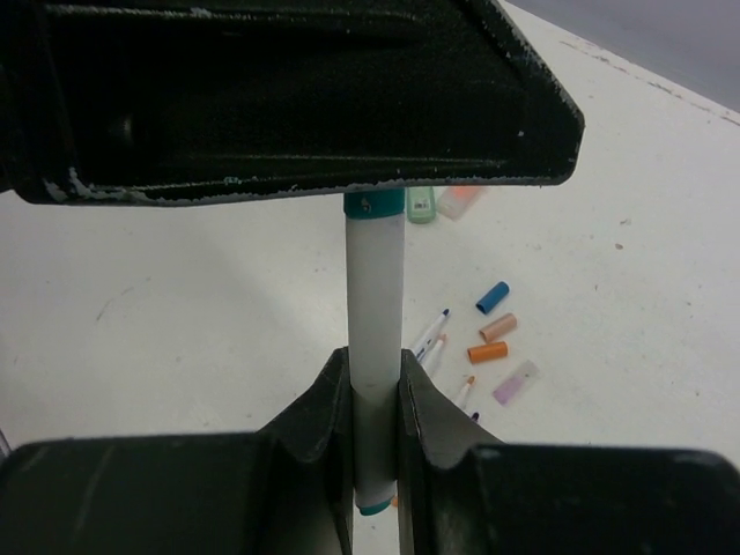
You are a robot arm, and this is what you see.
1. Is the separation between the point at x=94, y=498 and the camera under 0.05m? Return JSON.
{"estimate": true}
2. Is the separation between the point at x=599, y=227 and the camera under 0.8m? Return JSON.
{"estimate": true}
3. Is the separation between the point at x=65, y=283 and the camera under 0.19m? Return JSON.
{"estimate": false}
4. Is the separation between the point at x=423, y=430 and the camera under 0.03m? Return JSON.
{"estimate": false}
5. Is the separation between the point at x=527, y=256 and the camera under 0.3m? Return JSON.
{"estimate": false}
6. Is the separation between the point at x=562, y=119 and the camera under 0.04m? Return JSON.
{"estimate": false}
